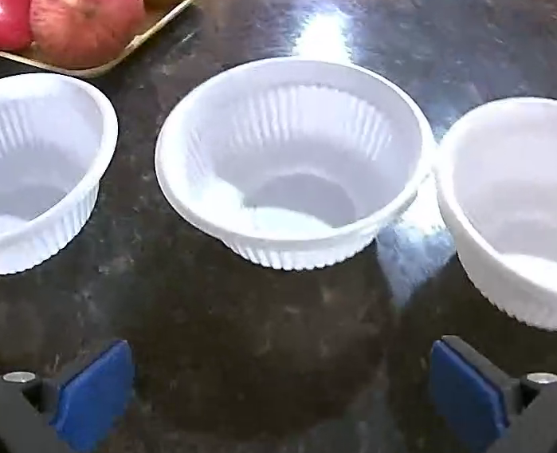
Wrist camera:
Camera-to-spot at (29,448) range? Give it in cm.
7.5 centimetres.
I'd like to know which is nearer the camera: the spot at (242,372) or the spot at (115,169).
The spot at (242,372).
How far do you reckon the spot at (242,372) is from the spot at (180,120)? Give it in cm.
12.4 centimetres.
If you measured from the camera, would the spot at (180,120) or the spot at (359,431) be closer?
The spot at (359,431).
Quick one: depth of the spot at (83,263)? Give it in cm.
30.2 centimetres.
